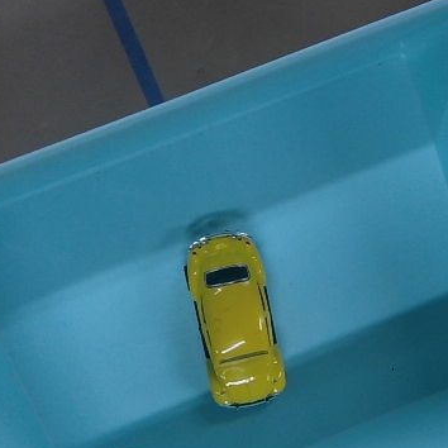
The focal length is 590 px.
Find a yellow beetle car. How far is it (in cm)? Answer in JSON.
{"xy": [225, 280], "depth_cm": 33.6}
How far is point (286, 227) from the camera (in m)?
0.370
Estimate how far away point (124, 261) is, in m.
0.362
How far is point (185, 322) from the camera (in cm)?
37.1
